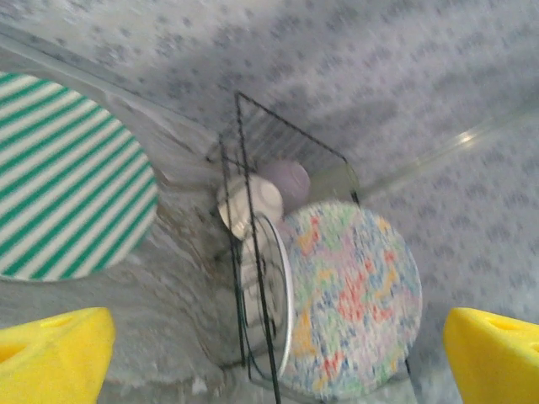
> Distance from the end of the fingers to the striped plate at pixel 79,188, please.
37.3 centimetres
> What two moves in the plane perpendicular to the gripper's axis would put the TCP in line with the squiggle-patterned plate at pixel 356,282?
right by 10.4 centimetres, down by 20.9 centimetres
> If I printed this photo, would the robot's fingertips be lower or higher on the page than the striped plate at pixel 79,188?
lower
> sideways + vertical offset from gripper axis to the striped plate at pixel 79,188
left by 23.1 centimetres, down by 7.9 centimetres
